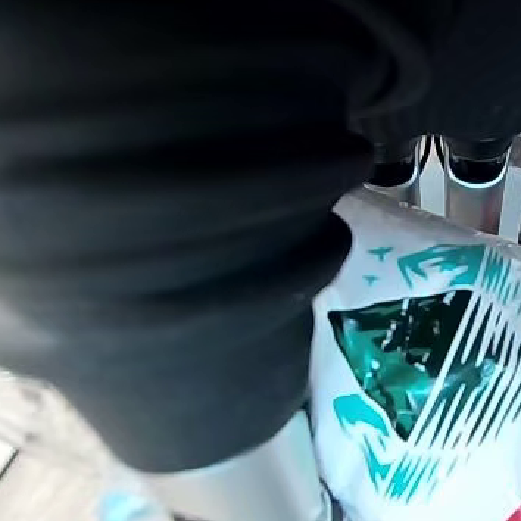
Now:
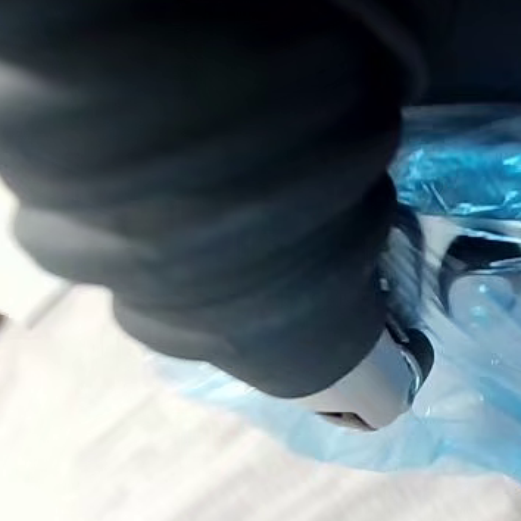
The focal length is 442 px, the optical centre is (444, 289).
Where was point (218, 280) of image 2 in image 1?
on the gripper
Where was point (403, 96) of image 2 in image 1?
on the gripper
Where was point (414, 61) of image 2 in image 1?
on the gripper
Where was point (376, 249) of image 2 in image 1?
on the gripper
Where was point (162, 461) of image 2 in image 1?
out of view
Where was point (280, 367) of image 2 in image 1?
on the gripper
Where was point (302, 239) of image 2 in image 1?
on the gripper
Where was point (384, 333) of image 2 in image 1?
on the gripper
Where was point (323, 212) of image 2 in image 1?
on the gripper
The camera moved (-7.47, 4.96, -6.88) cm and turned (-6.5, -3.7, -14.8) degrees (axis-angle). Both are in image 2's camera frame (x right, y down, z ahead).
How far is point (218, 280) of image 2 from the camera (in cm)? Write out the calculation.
Same point in image 1: it moves with the camera, so can't triangulate
Estimated depth ~ 6.2 cm
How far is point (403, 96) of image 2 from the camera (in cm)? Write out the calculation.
Same point in image 1: it moves with the camera, so can't triangulate
Estimated depth ~ 6.6 cm
